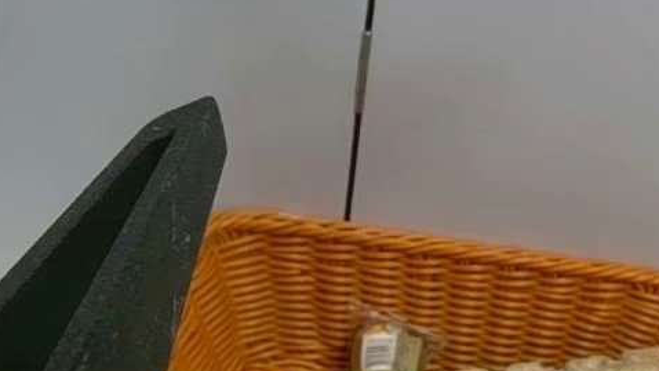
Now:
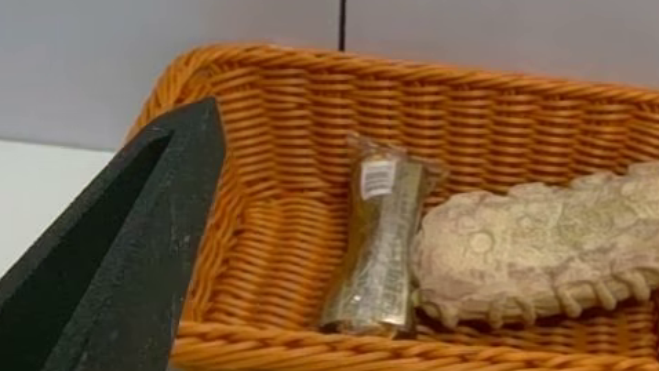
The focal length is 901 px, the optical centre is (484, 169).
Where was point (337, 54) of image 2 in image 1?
[342, 225]
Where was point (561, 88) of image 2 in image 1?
[559, 267]
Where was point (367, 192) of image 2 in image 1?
[367, 367]
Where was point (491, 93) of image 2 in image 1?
[491, 268]
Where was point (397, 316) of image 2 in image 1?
out of view
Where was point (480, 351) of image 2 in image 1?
out of view
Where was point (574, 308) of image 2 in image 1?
out of view
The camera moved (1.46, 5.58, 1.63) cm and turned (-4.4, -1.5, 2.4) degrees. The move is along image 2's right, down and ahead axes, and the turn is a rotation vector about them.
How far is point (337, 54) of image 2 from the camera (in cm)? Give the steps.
In image 1: (342, 225)
Lens distortion: small
Without the rotation = (342, 225) rotated by (4.4, 1.5, -2.4) degrees = (367, 161)
Disparity in y = 161 - 54 = 107 px
Pixels from centre = 161 - 169 = -8 px
Depth = (focal length · move down - pixels from centre · move ahead) / disparity = (901 · 5.58 - (-8) · 1.63) / 107 = (5027.58 - (-13.04)) / 107 = 5040.62 / 107 = 47.1 cm
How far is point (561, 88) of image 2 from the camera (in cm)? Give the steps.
In image 1: (559, 267)
Lens distortion: small
Without the rotation = (559, 267) rotated by (4.4, 1.5, -2.4) degrees = (585, 194)
Disparity in y = 194 - 88 = 106 px
Pixels from centre = 194 - 169 = 25 px
Depth = (focal length · move down - pixels from centre · move ahead) / disparity = (901 · 5.58 - 25 · 1.63) / 106 = (5027.58 - 40.75) / 106 = 4986.83 / 106 = 47.0 cm
